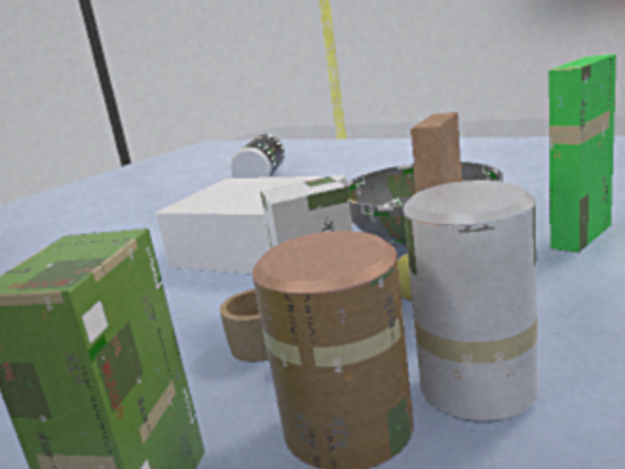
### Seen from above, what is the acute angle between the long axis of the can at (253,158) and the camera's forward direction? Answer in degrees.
12 deg

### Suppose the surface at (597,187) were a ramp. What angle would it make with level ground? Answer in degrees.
90 deg

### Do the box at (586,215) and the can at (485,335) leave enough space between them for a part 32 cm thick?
nope

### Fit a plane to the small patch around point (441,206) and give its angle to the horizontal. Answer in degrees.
2 deg

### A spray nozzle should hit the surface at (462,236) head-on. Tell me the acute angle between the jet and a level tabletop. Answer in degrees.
0 deg

